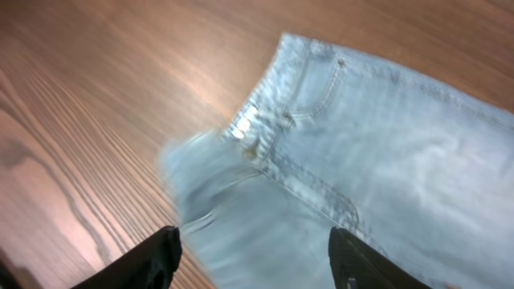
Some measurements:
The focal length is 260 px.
How far is the denim at 359,148 beyond where the jaws currently end, along the gripper axis in centimetres?
Answer: 24.5 centimetres
how far left-right is the denim at 359,148 relative to the hand
Give it in centimetres.
Answer: 13.9 centimetres right
